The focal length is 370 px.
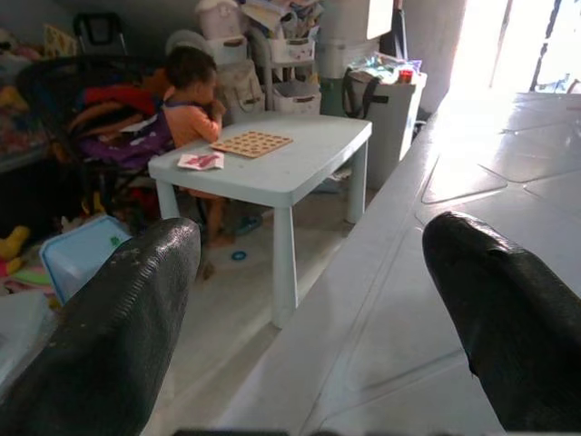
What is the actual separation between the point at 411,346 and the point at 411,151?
9.30 inches

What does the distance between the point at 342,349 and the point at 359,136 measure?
1.176 metres

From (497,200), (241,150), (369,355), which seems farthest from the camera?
(241,150)

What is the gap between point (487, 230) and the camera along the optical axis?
0.083m

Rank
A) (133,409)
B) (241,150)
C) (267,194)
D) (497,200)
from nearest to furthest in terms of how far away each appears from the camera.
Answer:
(133,409) → (497,200) → (267,194) → (241,150)

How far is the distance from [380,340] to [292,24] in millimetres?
1499

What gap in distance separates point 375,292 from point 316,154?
0.936 m

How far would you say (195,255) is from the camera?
10.3 centimetres

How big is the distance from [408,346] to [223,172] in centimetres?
87.4

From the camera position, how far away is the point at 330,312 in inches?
6.47

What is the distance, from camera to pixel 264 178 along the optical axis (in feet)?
3.059

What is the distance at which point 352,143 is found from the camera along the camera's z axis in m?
1.203

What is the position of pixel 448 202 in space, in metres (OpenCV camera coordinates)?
(0.105, -0.010, 0.250)

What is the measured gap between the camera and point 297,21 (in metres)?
1.424

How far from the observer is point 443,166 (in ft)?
1.016

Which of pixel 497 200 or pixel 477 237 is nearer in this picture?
pixel 477 237

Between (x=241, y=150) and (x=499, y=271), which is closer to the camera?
(x=499, y=271)

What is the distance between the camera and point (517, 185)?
0.928 feet

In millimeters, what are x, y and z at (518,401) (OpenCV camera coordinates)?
(41, 34, 68)

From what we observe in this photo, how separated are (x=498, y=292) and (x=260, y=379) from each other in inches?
3.68

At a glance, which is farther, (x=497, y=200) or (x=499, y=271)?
(x=497, y=200)

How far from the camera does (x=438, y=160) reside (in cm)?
32.3

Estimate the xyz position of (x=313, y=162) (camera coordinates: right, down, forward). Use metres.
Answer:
(0.058, -0.154, 1.032)
